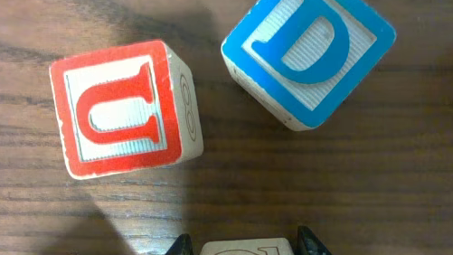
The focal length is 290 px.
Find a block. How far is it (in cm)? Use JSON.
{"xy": [124, 90], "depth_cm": 7.0}
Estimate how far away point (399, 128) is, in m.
0.097
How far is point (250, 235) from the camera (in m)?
0.101
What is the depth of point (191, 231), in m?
0.102
